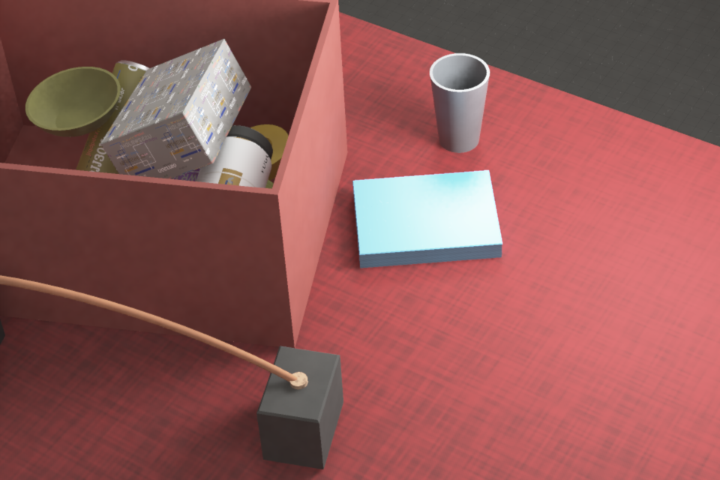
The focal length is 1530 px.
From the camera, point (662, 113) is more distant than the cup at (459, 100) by 4.1 feet.
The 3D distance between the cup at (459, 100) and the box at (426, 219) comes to 0.5 feet.
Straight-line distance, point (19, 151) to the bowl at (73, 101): 0.6 feet.
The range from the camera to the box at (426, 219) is 5.5 feet.
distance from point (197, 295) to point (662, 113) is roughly 5.3 feet
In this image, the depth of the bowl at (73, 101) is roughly 5.4 feet.
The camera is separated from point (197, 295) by 5.0 feet.
